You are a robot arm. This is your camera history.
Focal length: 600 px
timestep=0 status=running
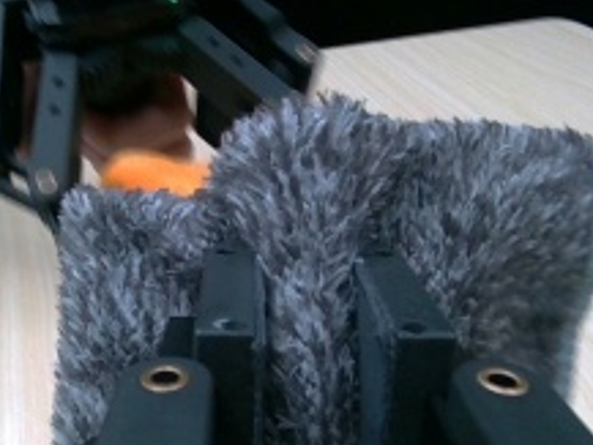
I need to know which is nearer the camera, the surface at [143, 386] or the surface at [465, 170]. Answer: The surface at [143, 386]
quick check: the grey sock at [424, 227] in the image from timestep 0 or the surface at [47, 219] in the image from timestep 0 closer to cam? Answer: The grey sock at [424, 227] in the image from timestep 0
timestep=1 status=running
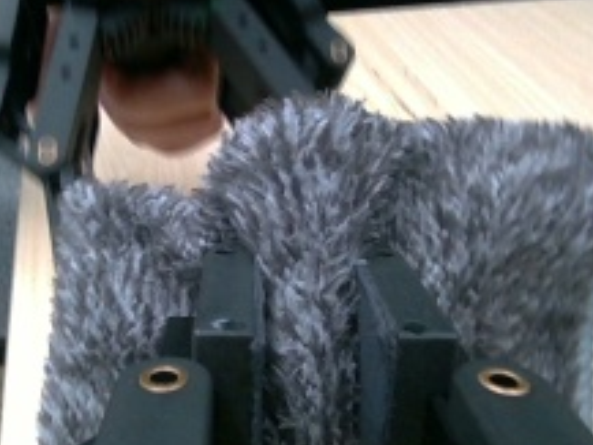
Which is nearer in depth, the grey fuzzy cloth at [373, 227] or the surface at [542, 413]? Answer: The surface at [542, 413]
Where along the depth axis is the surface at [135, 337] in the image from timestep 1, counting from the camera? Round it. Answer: Approx. 0.09 m
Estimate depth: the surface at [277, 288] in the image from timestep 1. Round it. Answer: Approx. 0.09 m
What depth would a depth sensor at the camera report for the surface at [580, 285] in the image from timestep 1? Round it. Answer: Approx. 0.10 m
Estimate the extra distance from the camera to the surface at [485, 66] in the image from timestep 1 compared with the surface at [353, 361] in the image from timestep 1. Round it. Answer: Approx. 0.40 m
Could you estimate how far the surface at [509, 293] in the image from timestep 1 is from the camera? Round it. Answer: Approx. 0.10 m
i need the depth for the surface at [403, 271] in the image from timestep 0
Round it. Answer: Approx. 0.09 m
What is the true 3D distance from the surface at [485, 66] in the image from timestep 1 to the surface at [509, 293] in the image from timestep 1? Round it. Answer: Approx. 0.43 m
